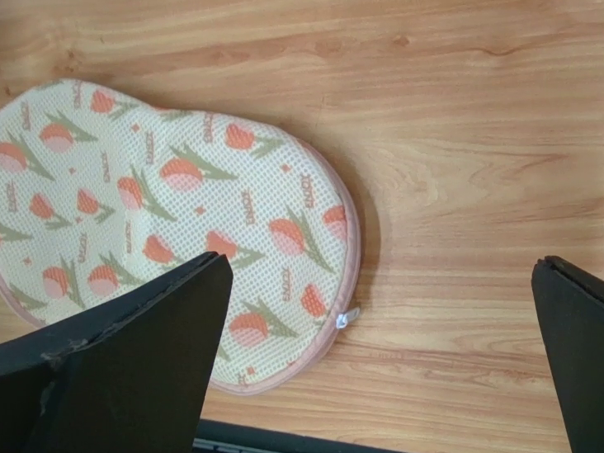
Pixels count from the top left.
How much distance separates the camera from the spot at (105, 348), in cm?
9.2 centimeters
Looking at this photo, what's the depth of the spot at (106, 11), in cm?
42.5 centimeters
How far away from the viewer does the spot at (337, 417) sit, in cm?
36.2 centimeters
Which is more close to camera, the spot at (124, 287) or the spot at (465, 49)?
The spot at (465, 49)
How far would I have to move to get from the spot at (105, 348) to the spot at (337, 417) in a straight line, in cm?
29.5 centimeters
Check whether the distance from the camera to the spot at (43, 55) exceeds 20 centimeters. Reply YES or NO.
YES
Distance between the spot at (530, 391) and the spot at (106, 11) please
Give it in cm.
40.6 centimeters
